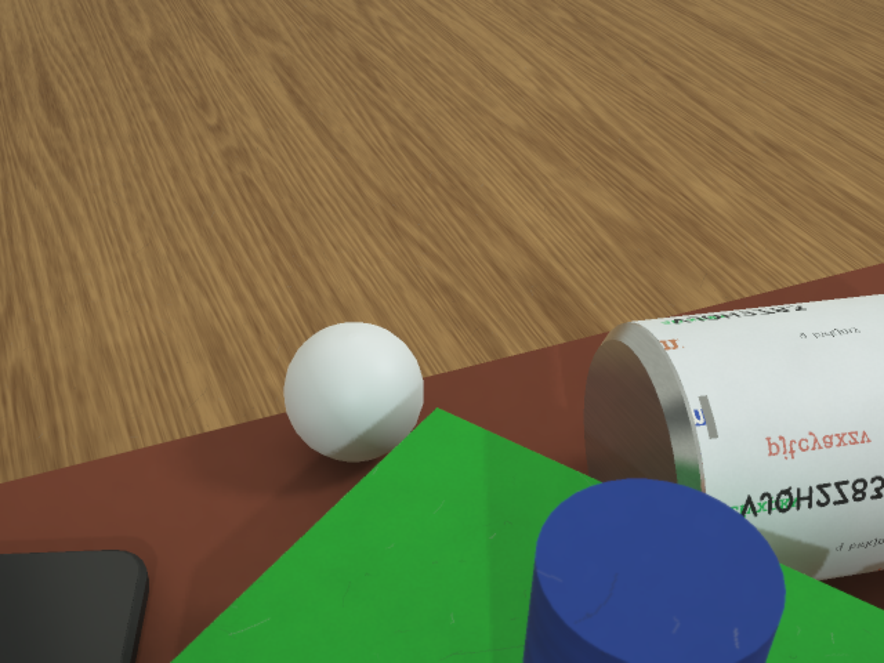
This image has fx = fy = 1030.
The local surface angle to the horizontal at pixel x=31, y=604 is 0°.
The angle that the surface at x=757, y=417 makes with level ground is 35°.
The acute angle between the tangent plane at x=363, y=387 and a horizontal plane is 49°.
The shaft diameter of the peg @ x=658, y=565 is 3 centimeters.
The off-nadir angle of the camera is 54°.
